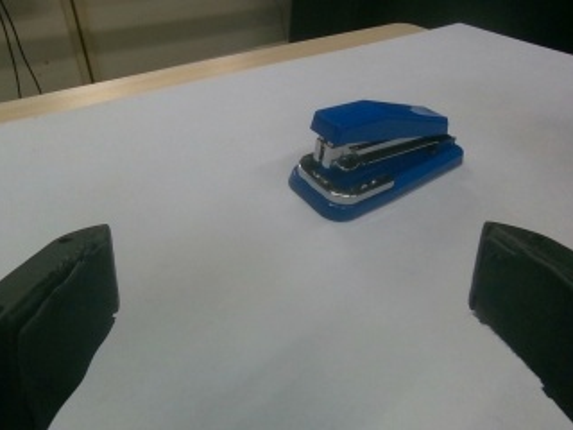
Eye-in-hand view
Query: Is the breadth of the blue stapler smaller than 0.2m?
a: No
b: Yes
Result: b
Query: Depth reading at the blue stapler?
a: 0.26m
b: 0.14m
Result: a
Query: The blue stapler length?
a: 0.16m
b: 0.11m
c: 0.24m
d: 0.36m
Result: b
